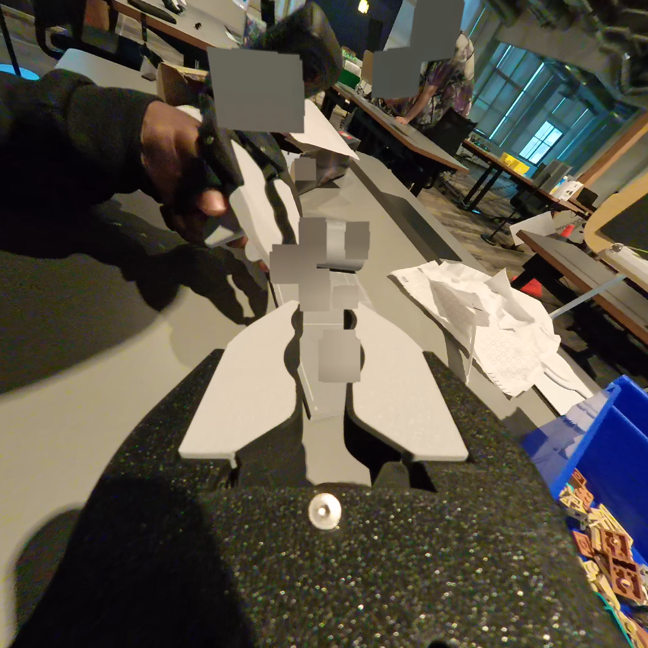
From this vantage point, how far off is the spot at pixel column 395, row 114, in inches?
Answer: 114.1
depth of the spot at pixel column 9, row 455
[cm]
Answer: 13.9
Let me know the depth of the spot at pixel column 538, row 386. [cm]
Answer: 36.7
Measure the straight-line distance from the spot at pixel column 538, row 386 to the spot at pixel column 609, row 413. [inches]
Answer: 5.2
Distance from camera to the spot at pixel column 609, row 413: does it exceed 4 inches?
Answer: Yes.
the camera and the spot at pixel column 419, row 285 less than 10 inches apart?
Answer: No.
